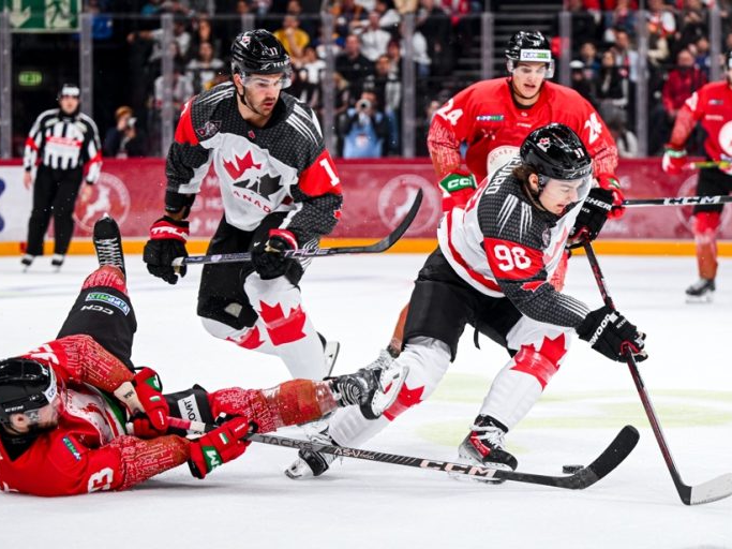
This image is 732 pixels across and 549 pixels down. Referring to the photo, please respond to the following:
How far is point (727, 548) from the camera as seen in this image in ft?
19.7

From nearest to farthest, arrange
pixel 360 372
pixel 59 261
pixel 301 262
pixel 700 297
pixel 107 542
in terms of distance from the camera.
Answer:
pixel 107 542, pixel 360 372, pixel 301 262, pixel 700 297, pixel 59 261

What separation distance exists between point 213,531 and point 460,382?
4.40 m

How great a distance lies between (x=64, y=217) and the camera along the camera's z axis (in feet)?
63.2

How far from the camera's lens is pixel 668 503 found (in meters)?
6.88

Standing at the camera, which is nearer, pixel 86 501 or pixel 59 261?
pixel 86 501

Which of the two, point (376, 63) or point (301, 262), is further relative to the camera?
point (376, 63)

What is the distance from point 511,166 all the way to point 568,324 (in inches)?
21.0

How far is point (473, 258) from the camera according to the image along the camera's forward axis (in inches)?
298

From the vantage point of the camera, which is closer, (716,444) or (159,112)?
(716,444)

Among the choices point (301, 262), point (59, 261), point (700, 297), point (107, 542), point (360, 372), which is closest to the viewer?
point (107, 542)

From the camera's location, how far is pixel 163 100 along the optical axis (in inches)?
829

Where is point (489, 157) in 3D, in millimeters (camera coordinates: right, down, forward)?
(437, -416, 10196)

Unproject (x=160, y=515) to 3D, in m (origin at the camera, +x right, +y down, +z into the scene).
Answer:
(-0.47, 0.55, 6.57)

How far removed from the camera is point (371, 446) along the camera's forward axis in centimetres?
824

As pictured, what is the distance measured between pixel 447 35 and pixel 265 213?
13.0 metres

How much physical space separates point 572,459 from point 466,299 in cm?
58

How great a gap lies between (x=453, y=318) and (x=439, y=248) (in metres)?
0.42

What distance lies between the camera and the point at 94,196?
21.0 meters

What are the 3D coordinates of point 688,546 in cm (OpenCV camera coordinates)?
(68, 57, 605)

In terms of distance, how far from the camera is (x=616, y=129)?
2113 cm

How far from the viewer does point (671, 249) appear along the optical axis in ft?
69.2

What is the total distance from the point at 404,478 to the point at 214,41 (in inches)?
553
